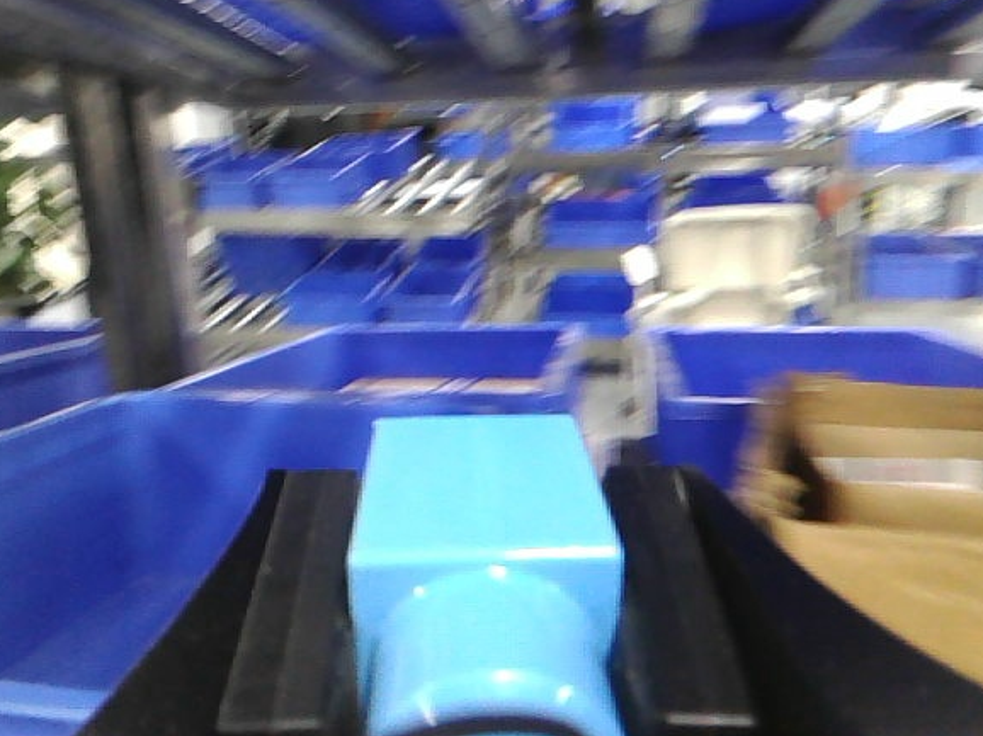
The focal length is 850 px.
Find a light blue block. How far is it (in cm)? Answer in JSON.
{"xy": [482, 534], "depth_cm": 9.5}
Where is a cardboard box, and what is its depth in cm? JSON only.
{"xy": [885, 498], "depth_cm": 35.1}
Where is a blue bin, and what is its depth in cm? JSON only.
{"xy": [123, 515], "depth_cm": 67.3}
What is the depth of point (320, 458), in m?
0.665
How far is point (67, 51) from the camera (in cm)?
75.7
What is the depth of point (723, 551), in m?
0.092
